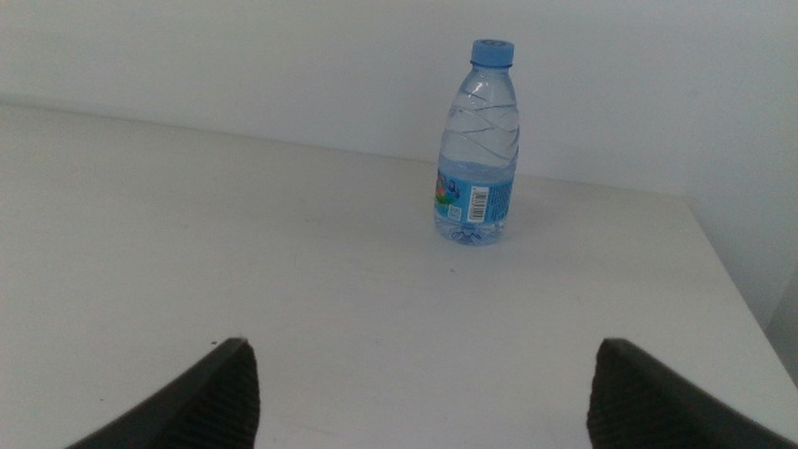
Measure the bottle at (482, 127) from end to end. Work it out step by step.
True size ≈ 16.9 cm
Edge pixels: (464, 244), (496, 40)
Size in the image = √((496 − 464)² + (244 − 40)²) = 206 px
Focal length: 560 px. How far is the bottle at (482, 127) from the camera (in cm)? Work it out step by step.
Distance = focal length × true size ÷ size in the image = 560 × 16.9 ÷ 206 = 45.9 cm
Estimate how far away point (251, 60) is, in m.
0.634
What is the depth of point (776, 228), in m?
0.622
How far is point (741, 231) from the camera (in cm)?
63.0
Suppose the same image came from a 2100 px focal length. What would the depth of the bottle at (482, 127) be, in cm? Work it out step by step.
Distance = focal length × true size ÷ size in the image = 2100 × 16.9 ÷ 206 = 172.3 cm
